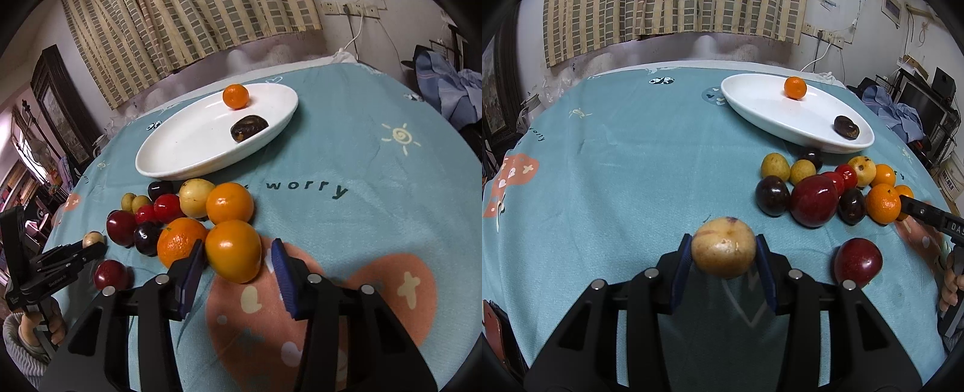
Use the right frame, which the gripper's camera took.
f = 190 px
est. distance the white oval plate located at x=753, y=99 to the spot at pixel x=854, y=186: 0.208 m.
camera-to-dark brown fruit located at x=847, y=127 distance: 0.219 m.
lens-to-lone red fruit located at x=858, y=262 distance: 0.091 m.
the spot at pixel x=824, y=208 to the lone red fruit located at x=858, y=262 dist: 0.047 m.
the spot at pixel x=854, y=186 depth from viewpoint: 0.157 m.
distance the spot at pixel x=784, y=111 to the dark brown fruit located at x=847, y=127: 0.103 m.
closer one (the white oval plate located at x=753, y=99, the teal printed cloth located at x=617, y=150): The teal printed cloth.
